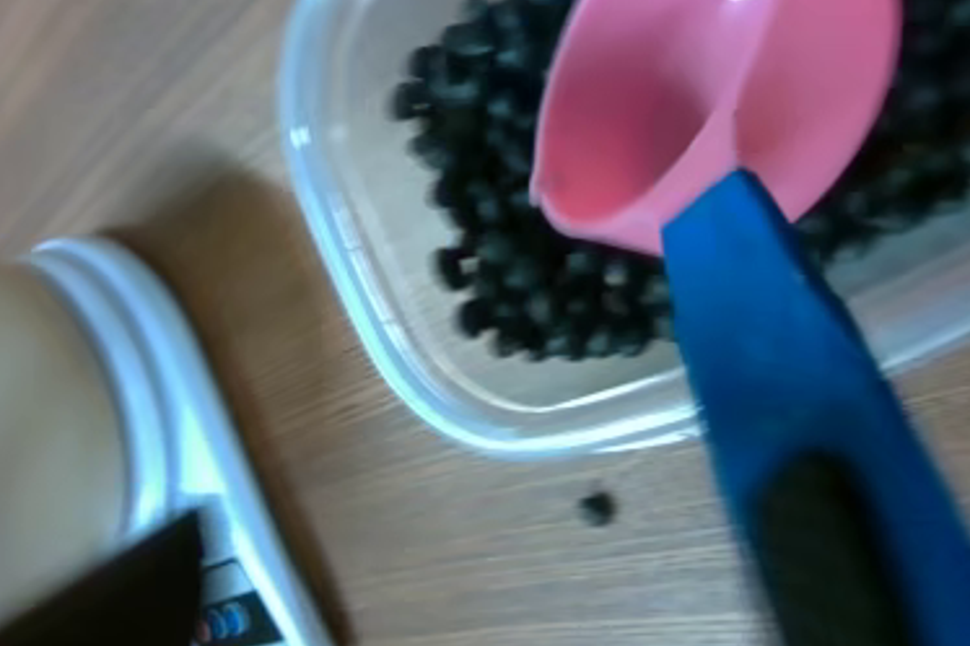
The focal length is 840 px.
- Please find the distance between the blue-handled pink plastic scoop at (730, 143) and the gripper's fingertips. (Unit: cm) Return JSON.
- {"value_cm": 6.5}
- In this image, is the scoop handle less than 1.8 cm from the tips of the fingers? Return JSON.
- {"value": false}
